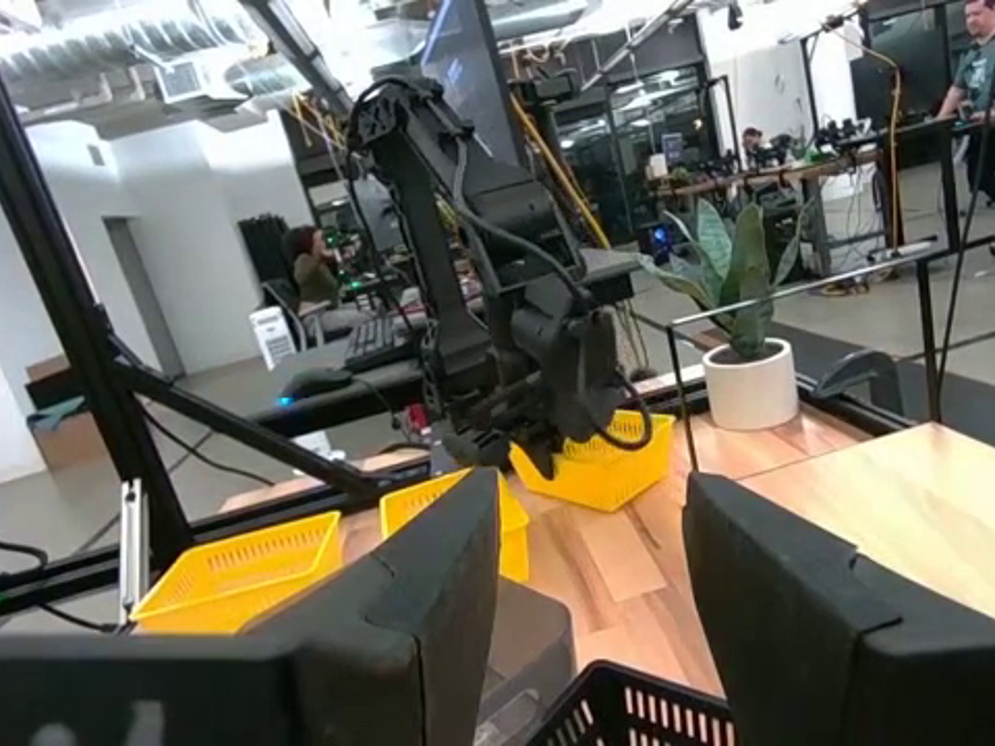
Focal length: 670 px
Looking at the image, is the black basket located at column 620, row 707 situated on the gripper's left or right? right
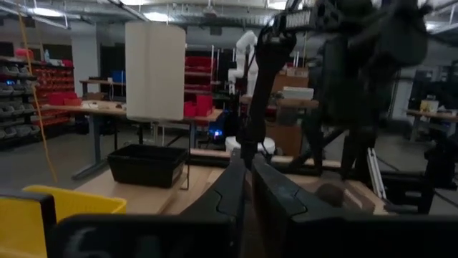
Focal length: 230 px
Looking at the image, is the yellow basket located at column 23, row 241 situated on the gripper's left or right? left
